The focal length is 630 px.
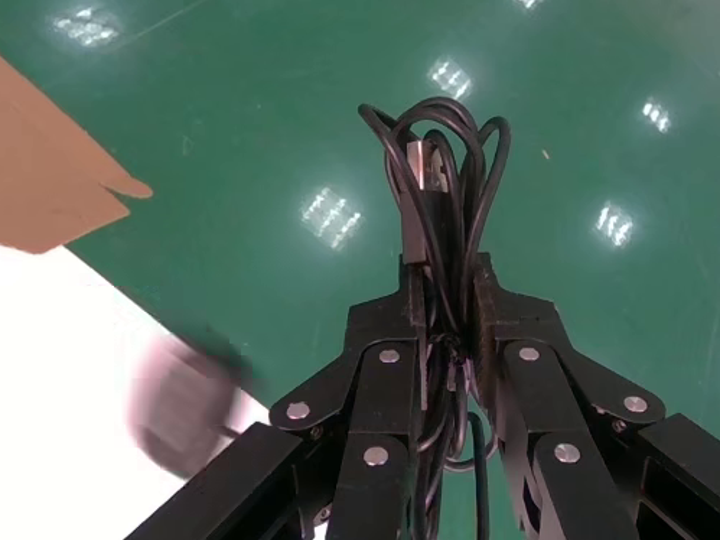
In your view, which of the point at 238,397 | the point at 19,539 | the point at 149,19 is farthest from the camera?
the point at 149,19

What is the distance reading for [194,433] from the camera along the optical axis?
0.474 m

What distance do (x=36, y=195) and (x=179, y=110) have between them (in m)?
0.158

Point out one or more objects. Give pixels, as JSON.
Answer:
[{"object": "coiled cord", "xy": [440, 162]}]

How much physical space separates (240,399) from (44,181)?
0.774ft

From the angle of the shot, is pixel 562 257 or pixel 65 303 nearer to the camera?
pixel 65 303

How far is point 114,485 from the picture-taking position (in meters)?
0.436

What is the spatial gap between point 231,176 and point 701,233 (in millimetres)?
762

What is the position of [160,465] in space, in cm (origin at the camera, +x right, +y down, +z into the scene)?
(-14.0, 13.8, 45.5)

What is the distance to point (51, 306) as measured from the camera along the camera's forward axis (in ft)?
1.532

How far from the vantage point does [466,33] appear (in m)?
0.890

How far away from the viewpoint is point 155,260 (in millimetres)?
536

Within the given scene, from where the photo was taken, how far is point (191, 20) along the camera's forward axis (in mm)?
664

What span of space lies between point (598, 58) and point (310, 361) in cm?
79.7

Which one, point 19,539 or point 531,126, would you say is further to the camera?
point 531,126

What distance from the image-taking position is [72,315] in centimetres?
47.1

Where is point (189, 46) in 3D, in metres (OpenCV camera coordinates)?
(-0.171, -0.226, 0.649)

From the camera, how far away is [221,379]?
0.508 m
